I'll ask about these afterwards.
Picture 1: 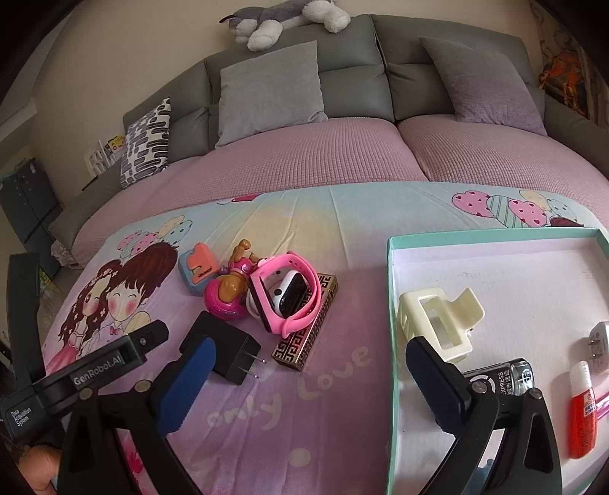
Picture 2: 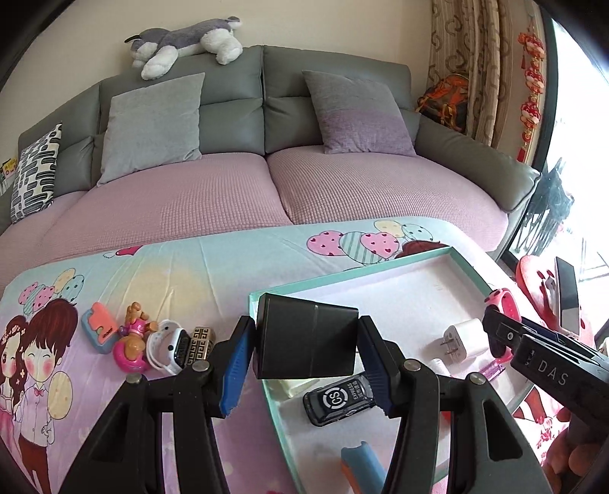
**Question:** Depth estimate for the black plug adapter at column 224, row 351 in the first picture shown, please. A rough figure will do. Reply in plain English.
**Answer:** The z-distance from the camera to the black plug adapter at column 224, row 351 in the first picture shown is 0.15 m.

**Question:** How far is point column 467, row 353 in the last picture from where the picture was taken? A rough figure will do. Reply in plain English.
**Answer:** Seen from the camera, point column 467, row 353 in the last picture lies at a depth of 0.18 m.

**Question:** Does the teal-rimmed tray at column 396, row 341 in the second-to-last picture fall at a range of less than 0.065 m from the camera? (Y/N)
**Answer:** N

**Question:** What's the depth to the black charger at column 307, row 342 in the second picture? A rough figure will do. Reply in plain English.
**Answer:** The black charger at column 307, row 342 in the second picture sits 0.10 m from the camera.

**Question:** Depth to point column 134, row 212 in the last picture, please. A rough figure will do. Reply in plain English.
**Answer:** Measured from the camera, point column 134, row 212 in the last picture is 0.42 m away.

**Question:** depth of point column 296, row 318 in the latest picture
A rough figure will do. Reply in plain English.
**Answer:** The depth of point column 296, row 318 in the latest picture is 0.11 m.

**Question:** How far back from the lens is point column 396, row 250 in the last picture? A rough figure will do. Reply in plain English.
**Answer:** The z-distance from the camera to point column 396, row 250 in the last picture is 0.34 m.

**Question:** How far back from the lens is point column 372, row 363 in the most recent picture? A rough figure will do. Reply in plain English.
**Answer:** The photo places point column 372, row 363 in the most recent picture at a depth of 0.09 m.

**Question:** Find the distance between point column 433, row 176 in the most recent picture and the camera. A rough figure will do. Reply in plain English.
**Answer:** Measured from the camera, point column 433, row 176 in the most recent picture is 0.63 m away.

